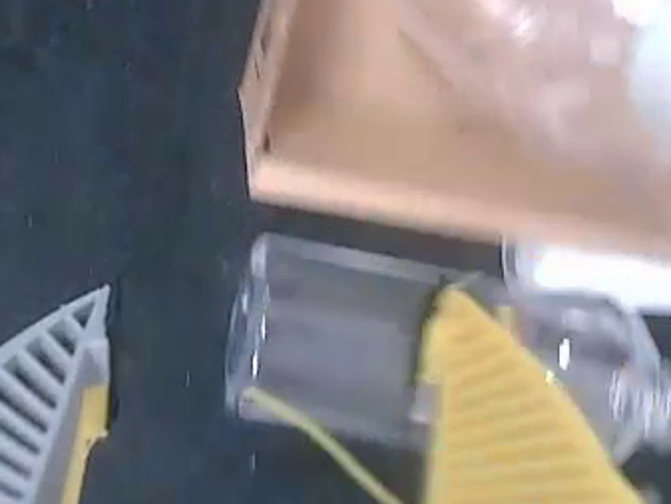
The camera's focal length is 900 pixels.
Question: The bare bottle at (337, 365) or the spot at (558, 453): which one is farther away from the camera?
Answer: bare bottle at (337, 365)

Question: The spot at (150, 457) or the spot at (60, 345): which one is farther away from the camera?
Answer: spot at (150, 457)

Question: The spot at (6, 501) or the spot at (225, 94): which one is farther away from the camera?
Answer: spot at (225, 94)

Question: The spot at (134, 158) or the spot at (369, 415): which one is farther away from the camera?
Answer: spot at (369, 415)

